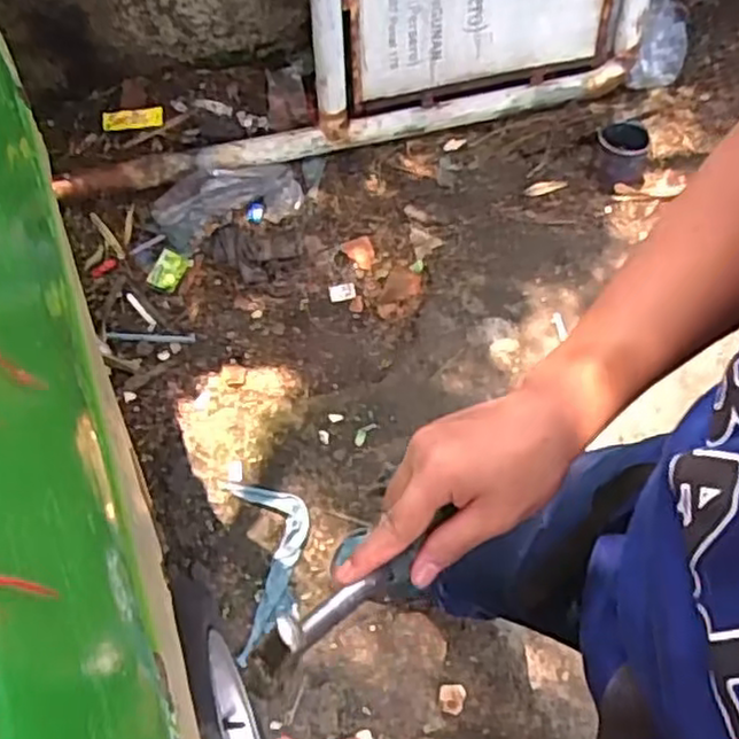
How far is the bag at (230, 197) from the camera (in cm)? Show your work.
Edges: (155, 225), (325, 163)
True size ≈ 36.5 cm
Apparent size = √((325 - 155)² + (225 - 163)²) = 181 px
Focal length ≈ 790 px
Distance = focal length × true size / apparent size = 790 × 36.5 / 181 = 159.3 cm
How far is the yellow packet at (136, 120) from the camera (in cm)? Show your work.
Edges: (101, 122), (164, 116)
True size ≈ 13.3 cm
Apparent size = √((164 - 101)² + (122 - 116)²) = 63 px
Distance = focal length × true size / apparent size = 790 × 13.3 / 63 = 166.8 cm
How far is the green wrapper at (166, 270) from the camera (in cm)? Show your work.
Edges: (179, 253), (157, 290)
True size ≈ 8.6 cm
Apparent size = √((179 - 157)² + (290 - 253)²) = 43 px
Distance = focal length × true size / apparent size = 790 × 8.6 / 43 = 158.0 cm
